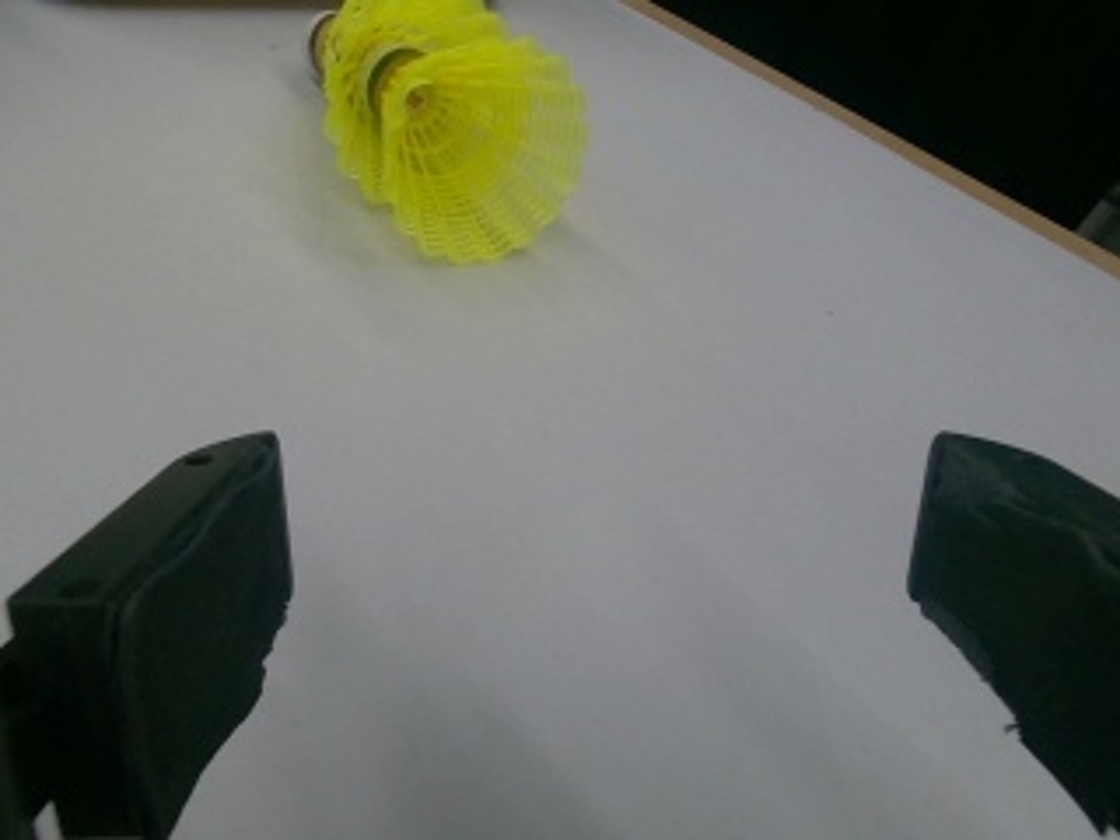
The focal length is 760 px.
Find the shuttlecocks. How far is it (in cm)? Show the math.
Position in the image: (453, 113)
Endpoints: (327, 131), (586, 131)
Apparent size = 586 - 327 = 259 px
Real size ≈ 7.9 cm
Depth = focal length · real size / apparent size = 760 · 7.9 / 259 = 23.2 cm
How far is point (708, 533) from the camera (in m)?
0.178
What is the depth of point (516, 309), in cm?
22.4
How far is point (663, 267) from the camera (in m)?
0.259
